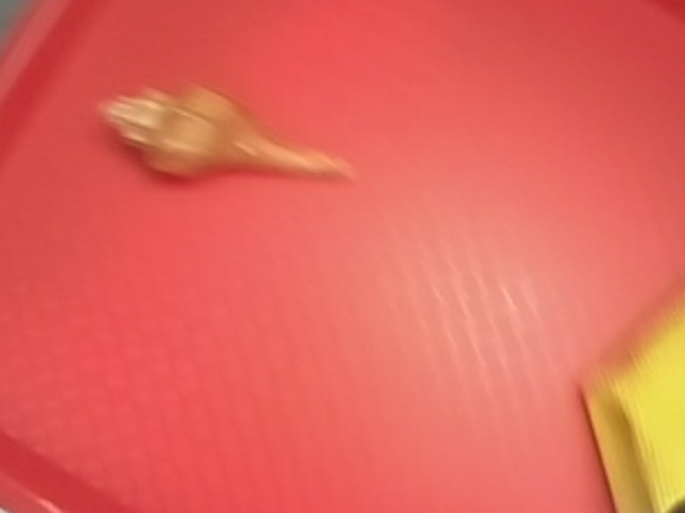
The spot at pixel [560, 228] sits 0.269 metres from the camera.
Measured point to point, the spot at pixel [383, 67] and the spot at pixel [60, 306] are 0.146 metres apart.
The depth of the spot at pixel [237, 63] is 0.277 metres.
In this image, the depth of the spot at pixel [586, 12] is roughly 0.284 metres.
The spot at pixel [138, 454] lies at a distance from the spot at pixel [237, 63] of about 0.146 metres.
